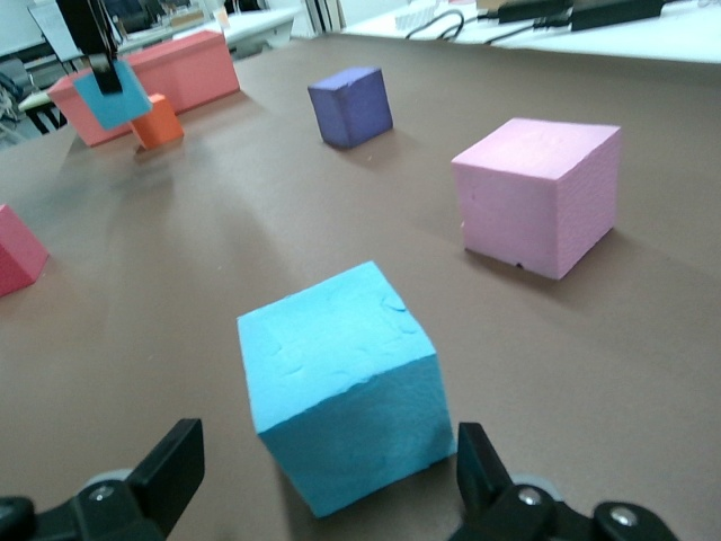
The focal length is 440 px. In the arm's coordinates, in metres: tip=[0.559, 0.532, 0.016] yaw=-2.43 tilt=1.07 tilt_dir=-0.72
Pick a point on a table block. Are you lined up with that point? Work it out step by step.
Table block: at (349, 100)
Going straight down, the gripper lands at: (334, 431)
Error right in the image ~ 0.009 m
Error up in the image ~ 0.364 m
Image right, in the arm's axes = (cos(yaw), sin(yaw)) = (cos(-2.43), sin(-2.43)) = (-0.757, -0.653)
Image up, in the arm's axes = (-sin(yaw), cos(yaw)) = (0.653, -0.757)
Move = error right * image right + error up * image up = 0.009 * (-0.757, -0.653) + 0.364 * (0.653, -0.757) = (0.231, -0.281) m
Target = tip + move = (0.559, 0.532) + (0.231, -0.281) = (0.790, 0.251) m
Distance to move = sqrt(0.231**2 + (-0.281)**2) = 0.364 m
Lined up (within 0.02 m)? 0.364 >= 0.02, so no
